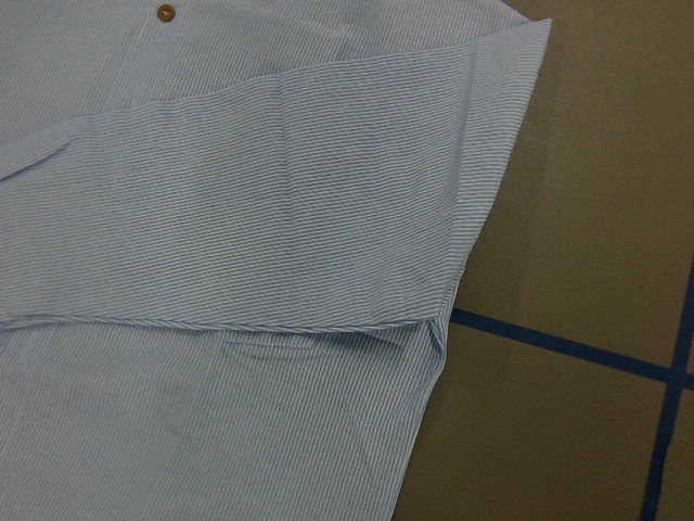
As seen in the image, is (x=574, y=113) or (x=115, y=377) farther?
(x=574, y=113)

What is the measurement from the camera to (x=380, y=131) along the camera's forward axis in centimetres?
34.8

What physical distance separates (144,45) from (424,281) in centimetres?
26.7

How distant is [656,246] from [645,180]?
46 mm

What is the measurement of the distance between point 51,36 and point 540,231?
0.38 m

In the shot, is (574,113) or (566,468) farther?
(574,113)

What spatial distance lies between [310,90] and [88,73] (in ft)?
0.54

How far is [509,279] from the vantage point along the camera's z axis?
1.103ft

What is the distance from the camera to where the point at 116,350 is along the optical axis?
329 millimetres

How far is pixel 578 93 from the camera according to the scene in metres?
0.35

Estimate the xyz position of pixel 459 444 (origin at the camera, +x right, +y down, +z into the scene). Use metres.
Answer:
(0.071, 0.120, 0.323)

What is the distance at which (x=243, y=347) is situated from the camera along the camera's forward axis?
0.33 m

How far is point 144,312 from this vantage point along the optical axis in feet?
1.08

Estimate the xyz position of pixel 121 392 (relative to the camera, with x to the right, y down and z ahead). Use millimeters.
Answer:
(-144, 85, 319)

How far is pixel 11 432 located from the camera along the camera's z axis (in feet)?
1.07

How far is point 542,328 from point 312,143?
19.8 centimetres

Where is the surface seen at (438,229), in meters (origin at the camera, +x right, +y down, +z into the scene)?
(0.055, -0.018, 0.308)

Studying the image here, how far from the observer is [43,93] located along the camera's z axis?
1.191 ft

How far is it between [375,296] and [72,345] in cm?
20.2

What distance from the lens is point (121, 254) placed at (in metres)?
0.33
